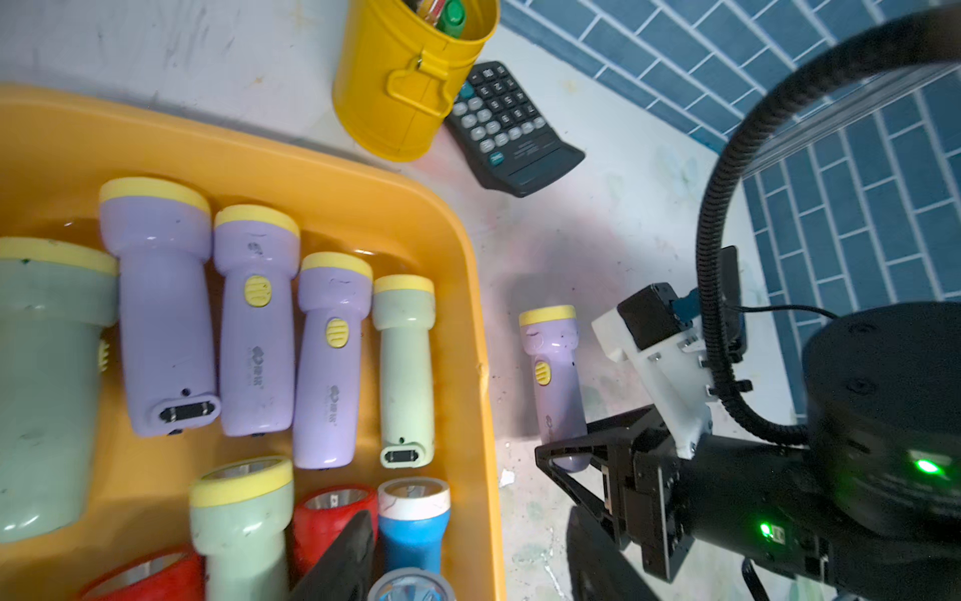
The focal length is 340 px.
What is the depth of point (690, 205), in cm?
54.5
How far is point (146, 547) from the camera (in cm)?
17.4
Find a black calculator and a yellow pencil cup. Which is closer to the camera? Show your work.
Black calculator: at (515, 151), depth ≈ 33.4 cm
Yellow pencil cup: at (405, 65), depth ≈ 21.4 cm
Depths: 21.4 < 33.4
Closer to the camera: yellow pencil cup
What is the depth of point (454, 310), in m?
0.236
